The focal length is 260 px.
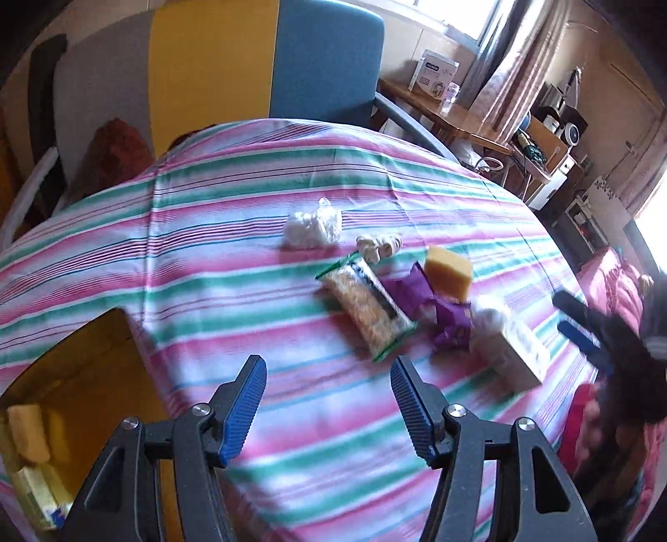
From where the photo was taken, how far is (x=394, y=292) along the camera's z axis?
0.863 feet

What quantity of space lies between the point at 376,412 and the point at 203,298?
19.6 cm

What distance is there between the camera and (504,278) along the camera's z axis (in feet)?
1.170

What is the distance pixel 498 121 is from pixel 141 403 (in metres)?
1.876

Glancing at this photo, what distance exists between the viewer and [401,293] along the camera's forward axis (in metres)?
0.260

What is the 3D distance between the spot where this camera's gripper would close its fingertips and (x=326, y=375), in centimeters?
10.2

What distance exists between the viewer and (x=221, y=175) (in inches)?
11.87

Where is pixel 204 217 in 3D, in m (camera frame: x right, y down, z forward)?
(-0.152, -0.090, 0.279)

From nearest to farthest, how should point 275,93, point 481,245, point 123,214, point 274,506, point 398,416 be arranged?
point 274,506
point 398,416
point 123,214
point 481,245
point 275,93

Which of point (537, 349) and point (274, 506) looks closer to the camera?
point (274, 506)

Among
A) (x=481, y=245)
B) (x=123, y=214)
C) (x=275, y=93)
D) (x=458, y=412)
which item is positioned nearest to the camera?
(x=458, y=412)

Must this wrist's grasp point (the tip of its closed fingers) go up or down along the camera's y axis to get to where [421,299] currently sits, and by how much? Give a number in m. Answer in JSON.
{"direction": "up", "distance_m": 0.025}

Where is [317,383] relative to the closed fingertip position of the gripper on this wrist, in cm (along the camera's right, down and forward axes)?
(-0.9, 4.8, 8.7)

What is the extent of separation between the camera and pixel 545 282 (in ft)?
1.293

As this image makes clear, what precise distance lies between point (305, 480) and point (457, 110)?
57.03 inches

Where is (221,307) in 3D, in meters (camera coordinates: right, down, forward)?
(-0.101, 0.015, 0.230)

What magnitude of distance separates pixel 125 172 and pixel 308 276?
0.588 metres

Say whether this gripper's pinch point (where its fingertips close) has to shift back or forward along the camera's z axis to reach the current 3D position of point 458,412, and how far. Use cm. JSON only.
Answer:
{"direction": "back", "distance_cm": 5.9}

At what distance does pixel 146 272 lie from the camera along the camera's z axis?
23.1cm

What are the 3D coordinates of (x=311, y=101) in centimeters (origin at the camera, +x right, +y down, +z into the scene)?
(-5.4, -61.3, 66.3)

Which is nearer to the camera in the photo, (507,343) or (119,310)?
(119,310)

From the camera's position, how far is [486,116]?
1.020 metres

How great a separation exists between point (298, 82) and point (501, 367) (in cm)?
87.4

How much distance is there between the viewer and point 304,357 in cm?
22.7

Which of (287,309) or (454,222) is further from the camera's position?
(454,222)

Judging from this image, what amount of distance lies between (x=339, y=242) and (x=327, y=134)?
0.589 feet

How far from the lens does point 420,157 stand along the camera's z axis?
426 mm
